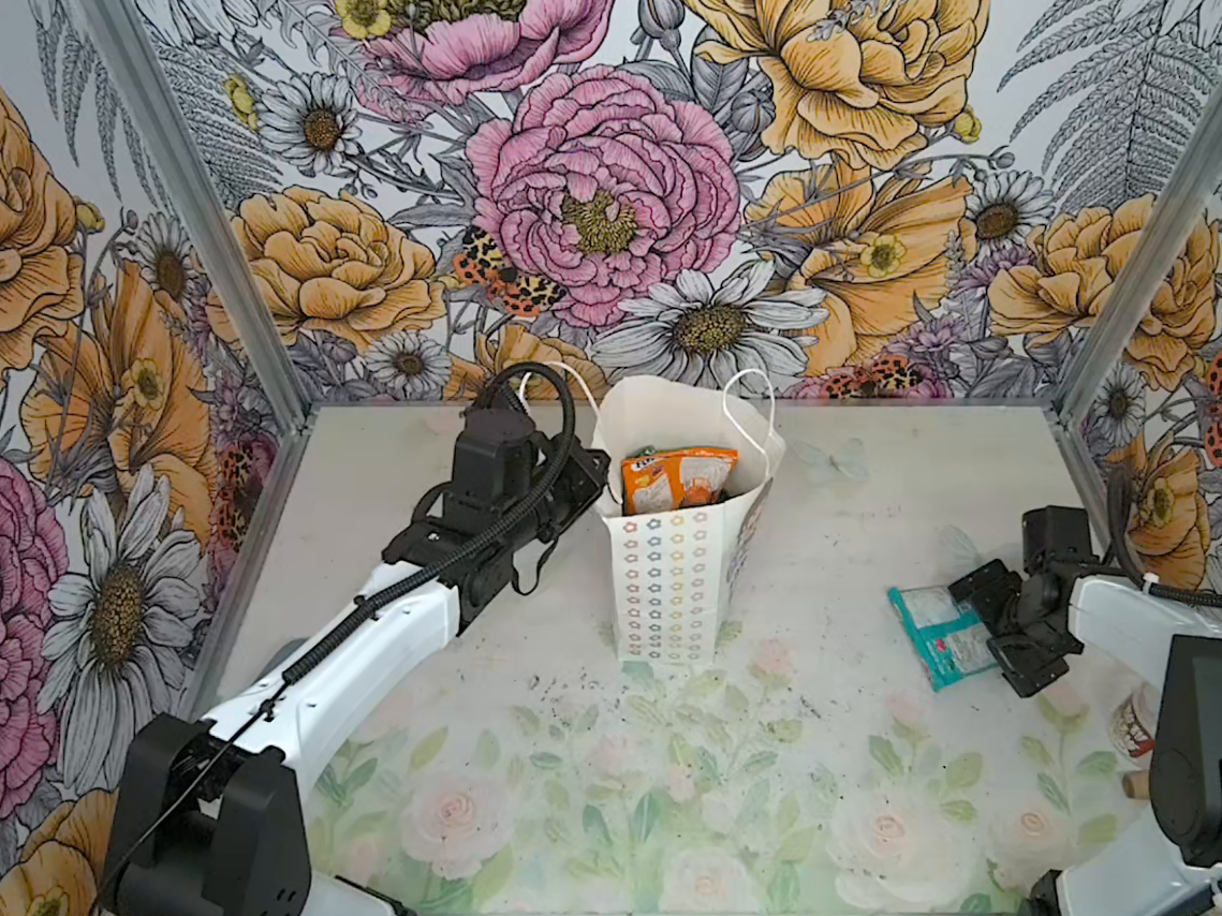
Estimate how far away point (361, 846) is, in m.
0.838
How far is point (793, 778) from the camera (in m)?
0.879
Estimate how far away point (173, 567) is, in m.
0.974
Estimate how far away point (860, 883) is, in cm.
81.6
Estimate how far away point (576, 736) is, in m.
0.913
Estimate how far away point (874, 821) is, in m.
0.852
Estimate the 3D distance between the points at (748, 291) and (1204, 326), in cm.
55.8
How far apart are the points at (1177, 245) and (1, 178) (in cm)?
127.0
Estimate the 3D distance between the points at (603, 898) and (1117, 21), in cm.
104.9
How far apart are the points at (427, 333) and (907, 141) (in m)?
0.687
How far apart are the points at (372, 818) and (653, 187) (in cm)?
78.9
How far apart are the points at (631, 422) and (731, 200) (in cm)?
31.9
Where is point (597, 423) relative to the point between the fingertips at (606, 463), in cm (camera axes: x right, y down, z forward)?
-1.0, -4.3, 0.5
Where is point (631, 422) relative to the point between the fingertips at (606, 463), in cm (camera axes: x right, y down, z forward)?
2.3, -5.1, 10.1
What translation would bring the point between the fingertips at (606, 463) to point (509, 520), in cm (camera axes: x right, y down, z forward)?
-5.9, 4.7, -24.2
